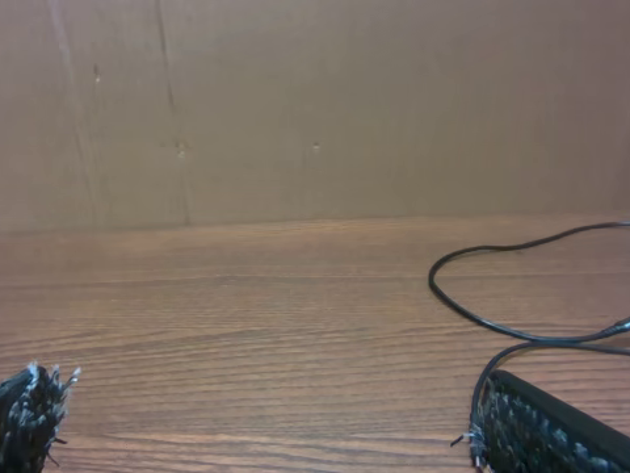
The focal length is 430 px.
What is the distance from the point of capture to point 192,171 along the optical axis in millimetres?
607

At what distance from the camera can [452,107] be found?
0.581 meters

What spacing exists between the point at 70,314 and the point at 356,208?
402 mm

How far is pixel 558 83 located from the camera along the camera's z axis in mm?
571

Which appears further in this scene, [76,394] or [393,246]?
[393,246]

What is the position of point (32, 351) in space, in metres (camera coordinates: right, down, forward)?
(-0.271, 0.110, 0.382)

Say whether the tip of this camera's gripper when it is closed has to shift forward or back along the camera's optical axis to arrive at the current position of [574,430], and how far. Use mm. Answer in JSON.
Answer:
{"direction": "back", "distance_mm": 23}

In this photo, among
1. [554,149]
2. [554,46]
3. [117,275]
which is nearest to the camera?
[117,275]

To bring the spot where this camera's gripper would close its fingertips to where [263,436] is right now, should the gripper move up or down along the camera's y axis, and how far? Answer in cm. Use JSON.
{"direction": "down", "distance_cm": 10.8}

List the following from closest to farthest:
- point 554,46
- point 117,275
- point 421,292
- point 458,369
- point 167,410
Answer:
1. point 167,410
2. point 458,369
3. point 421,292
4. point 117,275
5. point 554,46

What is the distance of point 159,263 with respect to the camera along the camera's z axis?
0.533 m

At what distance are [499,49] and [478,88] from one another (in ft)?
0.165

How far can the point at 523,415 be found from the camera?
0.084 metres

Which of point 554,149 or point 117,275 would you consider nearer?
point 117,275

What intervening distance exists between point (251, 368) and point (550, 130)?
507mm

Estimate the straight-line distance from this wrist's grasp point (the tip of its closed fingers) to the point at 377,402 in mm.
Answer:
259

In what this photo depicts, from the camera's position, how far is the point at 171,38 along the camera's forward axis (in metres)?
0.532

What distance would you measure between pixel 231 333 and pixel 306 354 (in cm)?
7.9

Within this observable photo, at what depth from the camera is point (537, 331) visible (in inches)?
15.84

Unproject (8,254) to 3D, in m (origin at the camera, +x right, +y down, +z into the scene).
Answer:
(-0.438, 0.026, 0.567)

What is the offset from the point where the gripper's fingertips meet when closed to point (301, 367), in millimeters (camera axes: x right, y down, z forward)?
(-3, 77, 269)

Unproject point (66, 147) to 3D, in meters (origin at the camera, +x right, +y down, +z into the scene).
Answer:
(-0.363, -0.129, 0.586)

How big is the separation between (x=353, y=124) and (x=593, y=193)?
0.359 metres

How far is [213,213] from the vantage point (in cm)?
63.5

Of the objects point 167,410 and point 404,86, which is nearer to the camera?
point 167,410

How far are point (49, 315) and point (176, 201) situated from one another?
0.249m

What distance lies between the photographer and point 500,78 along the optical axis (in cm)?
56.6
